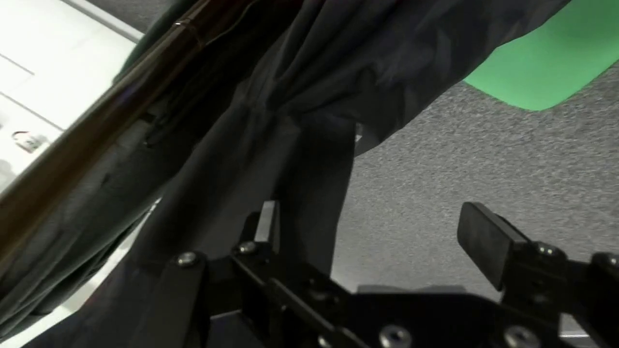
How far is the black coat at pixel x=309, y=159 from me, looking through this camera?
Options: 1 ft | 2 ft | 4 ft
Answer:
1 ft
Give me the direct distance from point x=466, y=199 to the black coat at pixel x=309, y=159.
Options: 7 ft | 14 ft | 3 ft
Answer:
7 ft
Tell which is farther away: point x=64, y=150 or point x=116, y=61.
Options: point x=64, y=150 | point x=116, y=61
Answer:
point x=116, y=61
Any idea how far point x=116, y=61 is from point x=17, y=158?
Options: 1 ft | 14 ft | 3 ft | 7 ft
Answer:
3 ft
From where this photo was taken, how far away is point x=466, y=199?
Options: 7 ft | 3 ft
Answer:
7 ft
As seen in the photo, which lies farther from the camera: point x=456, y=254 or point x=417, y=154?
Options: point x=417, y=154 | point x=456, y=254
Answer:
point x=456, y=254
